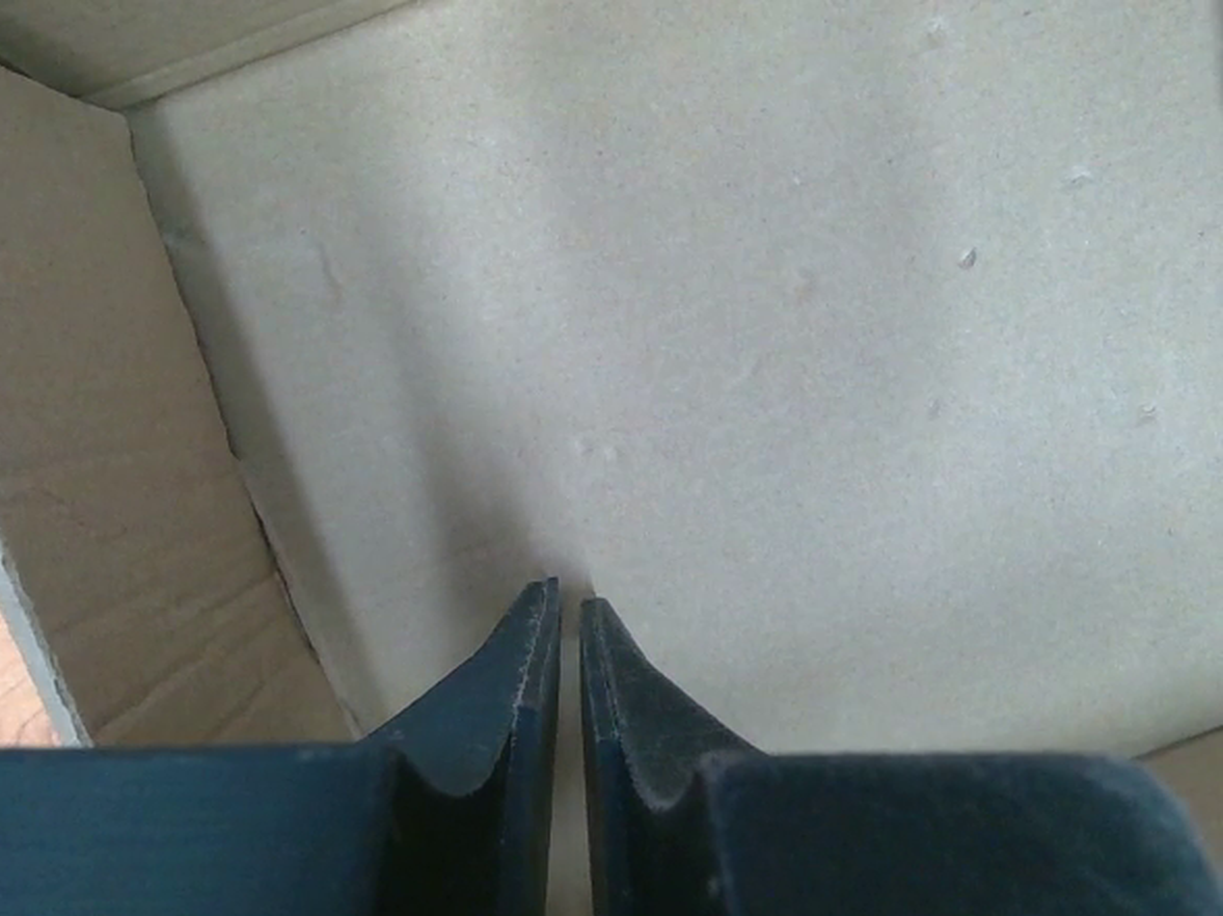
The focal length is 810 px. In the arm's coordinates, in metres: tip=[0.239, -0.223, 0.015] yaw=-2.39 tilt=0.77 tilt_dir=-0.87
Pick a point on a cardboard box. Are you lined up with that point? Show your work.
Cardboard box: at (787, 322)
Going straight down, the gripper lands at: (566, 604)
Gap right in the image ≈ 0.039 m
Gap up in the image ≈ 0.053 m
Image right, in the arm's axes = (cos(yaw), sin(yaw)) = (cos(-2.39), sin(-2.39)) = (-0.731, -0.683)
Image up, in the arm's axes = (-sin(yaw), cos(yaw)) = (0.683, -0.731)
Move = gap right * image right + gap up * image up = 0.039 * (-0.731, -0.683) + 0.053 * (0.683, -0.731) = (0.008, -0.065) m
New position = tip + move = (0.239, -0.223) + (0.008, -0.065) = (0.247, -0.288) m
Length of the move = sqrt(0.008^2 + (-0.065)^2) = 0.065 m
Lined up (within 0.02 m)? 0.065 >= 0.02, so no
